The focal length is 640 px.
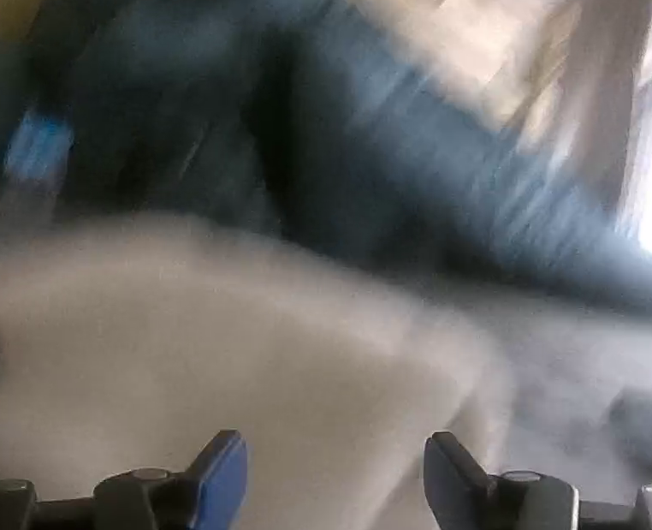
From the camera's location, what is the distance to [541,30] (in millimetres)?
1893

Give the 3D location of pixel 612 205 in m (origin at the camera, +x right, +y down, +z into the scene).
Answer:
(0.996, -0.216, 2.080)

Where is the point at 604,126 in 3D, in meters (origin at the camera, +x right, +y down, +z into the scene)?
(1.006, -0.514, 2.140)

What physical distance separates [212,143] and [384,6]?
0.929 metres

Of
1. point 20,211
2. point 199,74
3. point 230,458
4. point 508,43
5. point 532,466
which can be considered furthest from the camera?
point 508,43

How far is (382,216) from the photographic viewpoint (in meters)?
0.837

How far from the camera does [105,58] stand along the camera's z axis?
70.5 cm

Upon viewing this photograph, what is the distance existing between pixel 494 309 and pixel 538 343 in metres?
0.126

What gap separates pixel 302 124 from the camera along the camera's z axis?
0.798 m

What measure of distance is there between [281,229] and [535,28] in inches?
57.25

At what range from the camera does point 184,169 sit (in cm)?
68.4

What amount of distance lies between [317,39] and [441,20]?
35.03 inches

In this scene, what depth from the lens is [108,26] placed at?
724 mm

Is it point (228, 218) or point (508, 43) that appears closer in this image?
point (228, 218)

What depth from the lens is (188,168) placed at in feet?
2.240

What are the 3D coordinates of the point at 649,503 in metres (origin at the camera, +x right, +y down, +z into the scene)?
(0.046, 0.034, 0.079)

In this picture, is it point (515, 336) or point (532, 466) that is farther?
point (515, 336)

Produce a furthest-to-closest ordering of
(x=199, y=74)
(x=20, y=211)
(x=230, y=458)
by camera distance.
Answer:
(x=199, y=74)
(x=20, y=211)
(x=230, y=458)

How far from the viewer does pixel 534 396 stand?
58.0cm

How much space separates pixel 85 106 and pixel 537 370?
0.614m

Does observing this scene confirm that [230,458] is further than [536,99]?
No

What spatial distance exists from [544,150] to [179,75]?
167.3 centimetres

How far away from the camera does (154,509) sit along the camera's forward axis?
0.091 m
